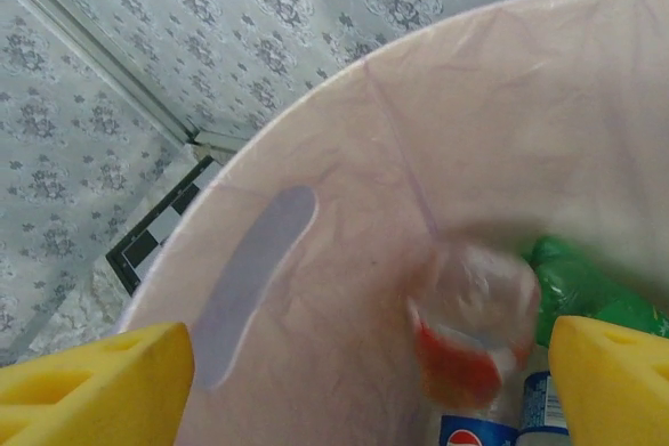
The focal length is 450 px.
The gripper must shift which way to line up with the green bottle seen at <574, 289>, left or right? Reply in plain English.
To reach the green bottle seen at <574, 289>, the hand has to go right.

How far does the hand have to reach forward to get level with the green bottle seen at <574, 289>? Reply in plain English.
The forward distance from the fingertips along the tool axis to the green bottle seen at <574, 289> is 5.3 in.

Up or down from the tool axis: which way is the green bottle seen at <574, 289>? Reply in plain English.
For pointing at the green bottle seen at <574, 289>, the required vertical shift in the gripper's frame is down.

